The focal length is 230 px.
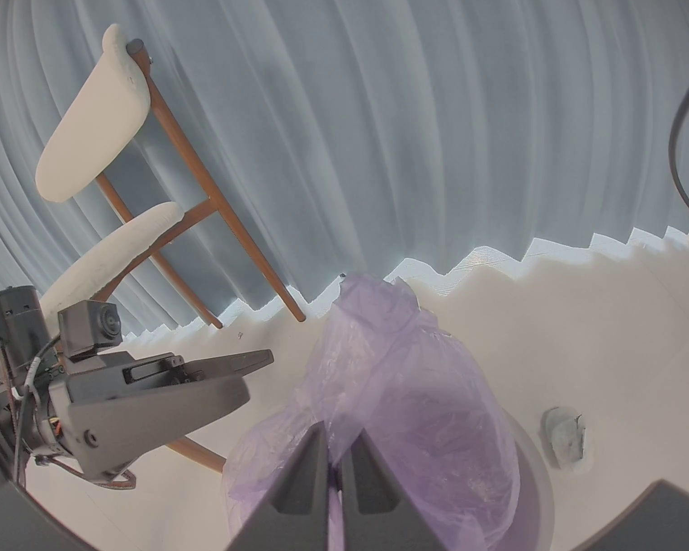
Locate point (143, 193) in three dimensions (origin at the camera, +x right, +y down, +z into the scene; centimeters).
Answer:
(-54.9, -24.3, 51.2)

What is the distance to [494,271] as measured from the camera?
590 millimetres

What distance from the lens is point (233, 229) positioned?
0.487 meters

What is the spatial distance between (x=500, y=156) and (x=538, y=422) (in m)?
0.530

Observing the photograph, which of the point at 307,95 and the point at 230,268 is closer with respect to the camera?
the point at 307,95

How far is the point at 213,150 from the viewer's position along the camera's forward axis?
0.439 m

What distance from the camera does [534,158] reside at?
389mm

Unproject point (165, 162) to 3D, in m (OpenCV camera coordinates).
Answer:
(-0.437, -0.292, 0.472)

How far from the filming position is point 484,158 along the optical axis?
47.1 cm

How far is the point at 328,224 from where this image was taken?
57.8cm

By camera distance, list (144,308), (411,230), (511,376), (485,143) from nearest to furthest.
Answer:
1. (511,376)
2. (485,143)
3. (411,230)
4. (144,308)

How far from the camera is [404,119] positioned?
1.384 feet

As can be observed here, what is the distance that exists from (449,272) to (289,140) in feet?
1.752

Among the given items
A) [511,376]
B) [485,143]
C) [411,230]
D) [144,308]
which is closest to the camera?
[511,376]

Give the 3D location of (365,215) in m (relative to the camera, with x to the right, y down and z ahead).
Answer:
(0.047, -0.138, 0.535)

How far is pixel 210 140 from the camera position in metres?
0.422

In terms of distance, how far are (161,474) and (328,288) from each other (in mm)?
716

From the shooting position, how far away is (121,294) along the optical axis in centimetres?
72.5

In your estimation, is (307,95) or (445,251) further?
(445,251)

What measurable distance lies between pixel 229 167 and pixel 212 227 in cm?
19.1

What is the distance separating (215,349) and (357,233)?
1.942 ft

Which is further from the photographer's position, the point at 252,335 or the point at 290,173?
the point at 252,335

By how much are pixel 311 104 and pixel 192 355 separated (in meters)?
0.822
